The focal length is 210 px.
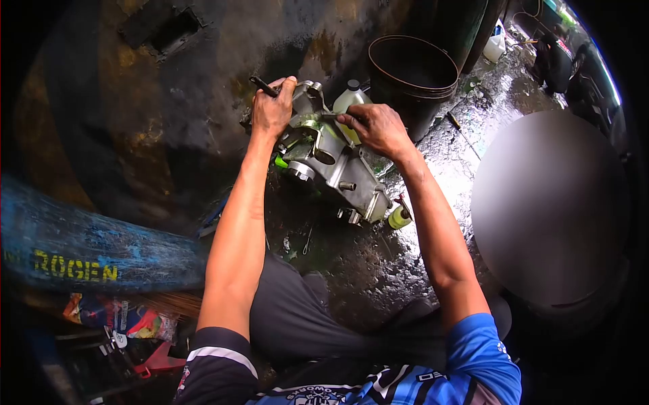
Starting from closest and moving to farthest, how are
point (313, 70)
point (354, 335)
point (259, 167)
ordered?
point (259, 167) → point (354, 335) → point (313, 70)

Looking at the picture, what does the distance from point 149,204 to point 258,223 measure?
0.53 m

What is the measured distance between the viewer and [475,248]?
0.66 meters

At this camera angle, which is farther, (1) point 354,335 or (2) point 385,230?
(2) point 385,230

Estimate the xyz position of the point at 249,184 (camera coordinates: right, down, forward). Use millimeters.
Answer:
(-106, -34, 310)

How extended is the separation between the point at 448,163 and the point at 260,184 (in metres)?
0.78

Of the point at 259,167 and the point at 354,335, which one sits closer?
the point at 259,167

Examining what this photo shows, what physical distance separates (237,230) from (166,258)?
400 mm

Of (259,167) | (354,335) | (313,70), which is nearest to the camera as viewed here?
(259,167)

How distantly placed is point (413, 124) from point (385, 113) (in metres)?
0.41

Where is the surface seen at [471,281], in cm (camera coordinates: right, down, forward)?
(24.9, 12.1, 25.6)

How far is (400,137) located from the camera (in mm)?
301

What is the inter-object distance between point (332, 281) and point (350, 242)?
6.13 inches

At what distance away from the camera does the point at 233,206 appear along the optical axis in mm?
303

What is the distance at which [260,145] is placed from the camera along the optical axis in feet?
1.03

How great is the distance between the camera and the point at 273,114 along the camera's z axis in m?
0.30

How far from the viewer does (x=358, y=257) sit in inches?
28.42

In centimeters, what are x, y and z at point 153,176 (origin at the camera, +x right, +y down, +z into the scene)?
(-49.8, -9.1, 48.4)

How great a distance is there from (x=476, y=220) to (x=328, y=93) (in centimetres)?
81.5

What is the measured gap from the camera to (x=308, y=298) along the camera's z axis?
406mm

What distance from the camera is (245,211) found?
1.002ft

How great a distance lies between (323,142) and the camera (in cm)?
36.8
